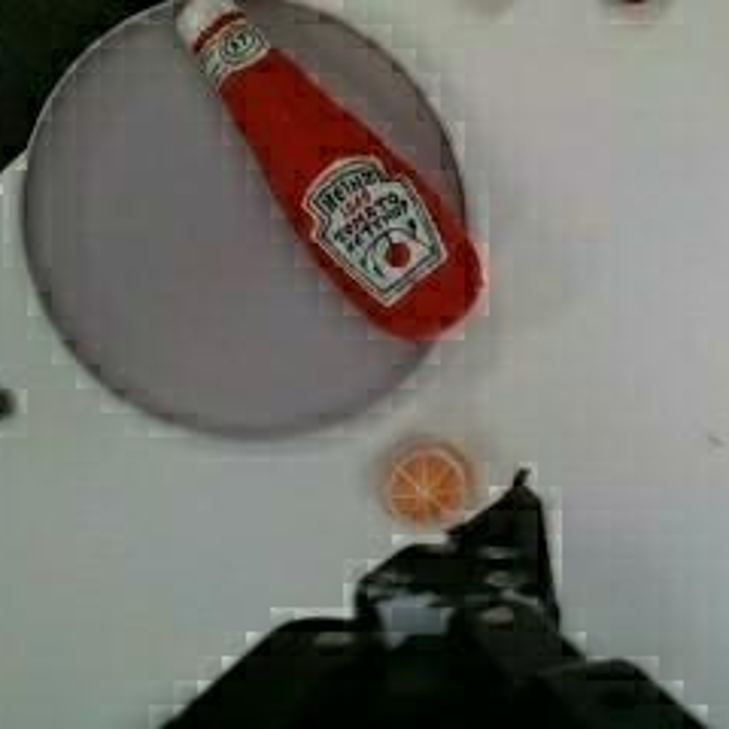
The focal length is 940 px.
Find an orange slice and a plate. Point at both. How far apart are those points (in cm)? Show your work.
Orange slice: at (426, 484), depth ~ 54.4 cm
Plate: at (153, 287), depth ~ 51.8 cm
Difference in the image plane ~ 18.6 cm
Depth difference = 54.4 - 51.8 = 2.6 cm
Straight-line distance = sqrt(difference in the image plane**2 + depth difference**2) = sqrt(18.6**2 + 2.6**2) = 18.8 cm
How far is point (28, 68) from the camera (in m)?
1.248
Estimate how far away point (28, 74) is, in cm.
124.9
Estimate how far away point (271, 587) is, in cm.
54.1
